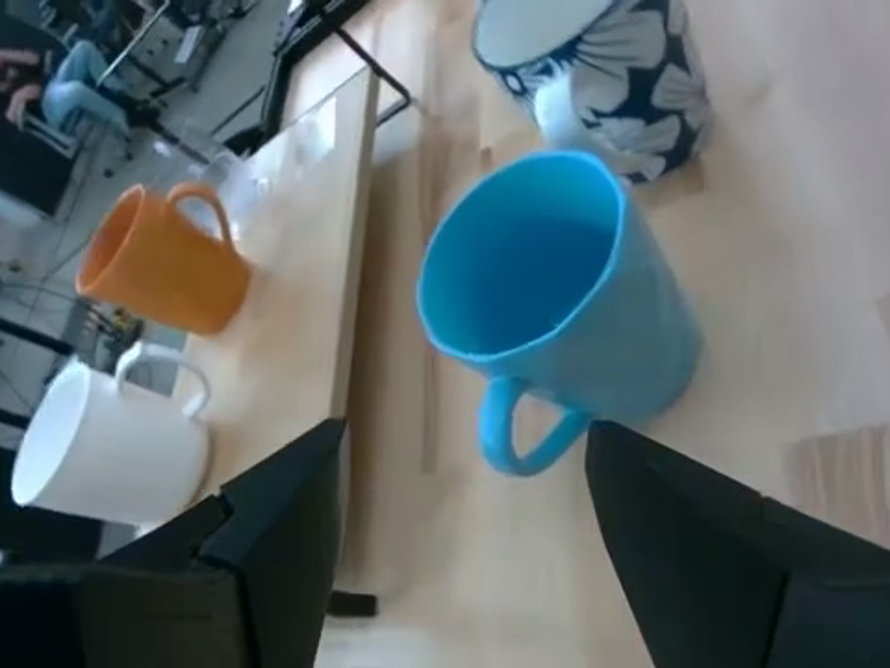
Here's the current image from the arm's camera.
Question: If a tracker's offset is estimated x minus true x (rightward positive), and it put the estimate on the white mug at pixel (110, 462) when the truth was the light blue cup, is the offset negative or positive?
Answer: negative

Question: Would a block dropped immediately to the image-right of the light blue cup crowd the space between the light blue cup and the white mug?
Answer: no

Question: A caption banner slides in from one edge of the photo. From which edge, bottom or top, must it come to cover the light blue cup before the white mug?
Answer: top

